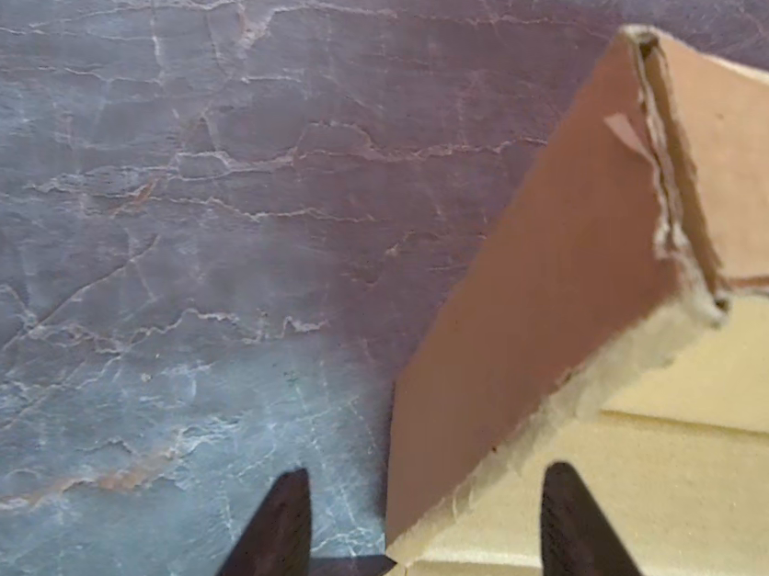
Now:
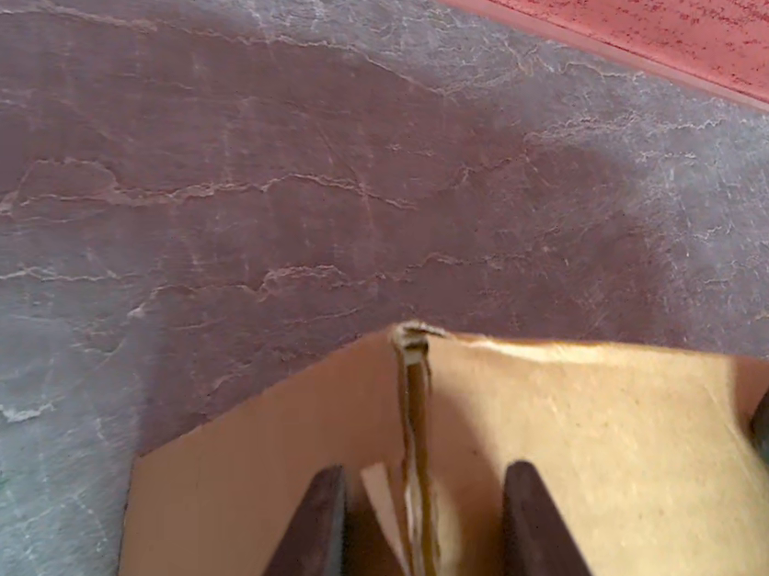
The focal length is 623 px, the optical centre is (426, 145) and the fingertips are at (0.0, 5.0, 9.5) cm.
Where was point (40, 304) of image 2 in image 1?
[316, 238]
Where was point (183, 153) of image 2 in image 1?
[423, 118]
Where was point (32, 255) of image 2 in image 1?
[309, 199]
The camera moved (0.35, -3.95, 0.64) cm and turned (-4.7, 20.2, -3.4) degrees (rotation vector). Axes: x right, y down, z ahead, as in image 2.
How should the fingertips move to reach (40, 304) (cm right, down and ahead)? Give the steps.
In image 1: (316, 238)
Lens distortion: small
With the camera's turn undone = (316, 238) rotated by (4.7, -20.2, 3.4) degrees = (61, 180)
Parallax in y = 180 - 304 = -124 px
Pixels from centre = 180 - 145 = 35 px
Depth = (focal length · move down - pixels from centre · move ahead) / parallax = (623 · (-3.95) - 35 · 0.64) / (-124) = (-2460.85 - 22.4) / (-124) = -2483.25 / (-124) = 20.0 cm
Right of the camera ≈ -12.4 cm
Down from the camera ≈ 4.8 cm
Offset = (right, down, depth) - fingertips = (-12.4, 4.8, 20.0) - (0.0, 5.0, 9.5) = (-12.4, -0.2, 10.5) cm
Between the fingers? no
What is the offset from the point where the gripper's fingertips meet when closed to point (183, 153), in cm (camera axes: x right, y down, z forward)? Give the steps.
In image 1: (423, 118)
Lens distortion: small
With the camera's turn undone = (423, 118) rotated by (4.7, -20.2, 3.4) degrees = (196, 55)
Parallax in y = 55 - 153 = -98 px
Pixels from centre = 55 - 145 = -90 px
Depth = (focal length · move down - pixels from centre · move ahead) / parallax = (623 · (-3.95) - (-90) · 0.64) / (-98) = (-2460.85 - (-57.6)) / (-98) = -2403.25 / (-98) = 24.5 cm
Right of the camera = (x - centre x) · depth / focal length = (183 - 426) · 24.5 / 623 = -9.6 cm
Down from the camera = (y - centre y) · depth / focal length = (153 - 145) · 24.5 / 623 = 0.3 cm
Offset = (right, down, depth) - fingertips = (-9.6, 0.3, 24.5) - (0.0, 5.0, 9.5) = (-9.6, -4.7, 15.0) cm
Between the fingers? no
